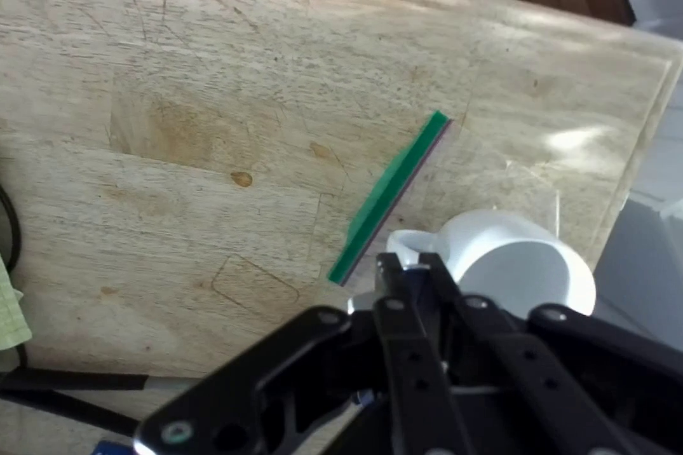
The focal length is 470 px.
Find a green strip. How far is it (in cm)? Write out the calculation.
Pixel: (385, 194)
Endpoints: (330, 279), (439, 111)
Size in the image = √((439 - 330)² + (279 - 111)²) = 200 px
Real size ≈ 16.5 cm
Distance from the camera = focal length · real size / size in the image = 470 · 16.5 / 200 = 38.8 cm
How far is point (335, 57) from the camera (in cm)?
35.0
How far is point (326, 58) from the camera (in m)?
0.350
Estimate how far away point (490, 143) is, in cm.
37.2
